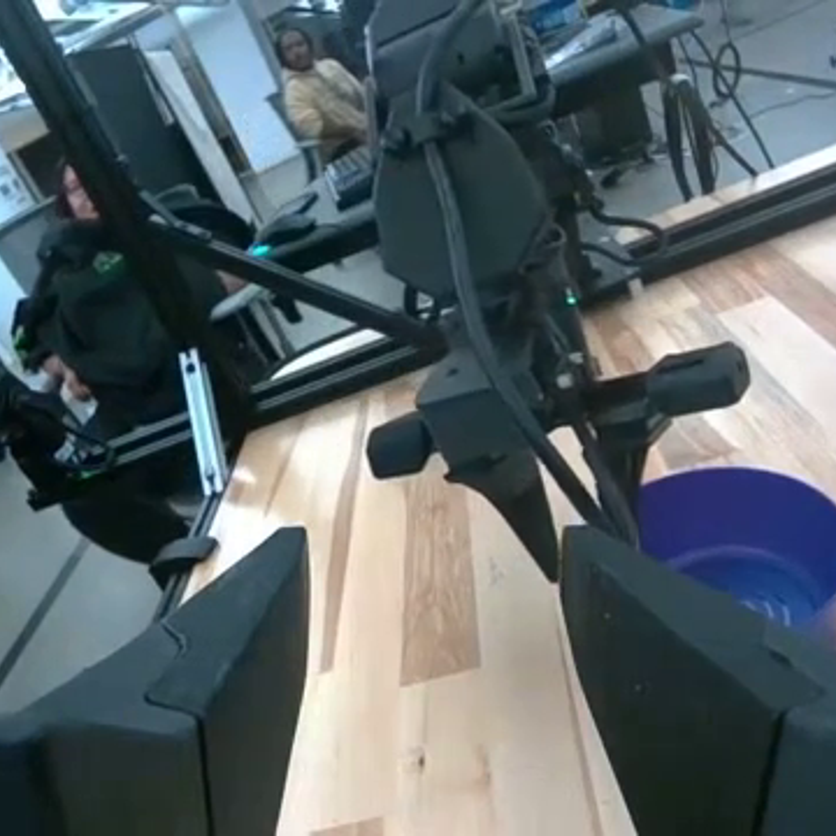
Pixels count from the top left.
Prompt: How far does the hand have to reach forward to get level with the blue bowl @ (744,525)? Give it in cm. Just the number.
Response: 23.1

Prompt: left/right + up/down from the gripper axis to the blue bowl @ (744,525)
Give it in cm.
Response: right by 17.6, down by 12.1

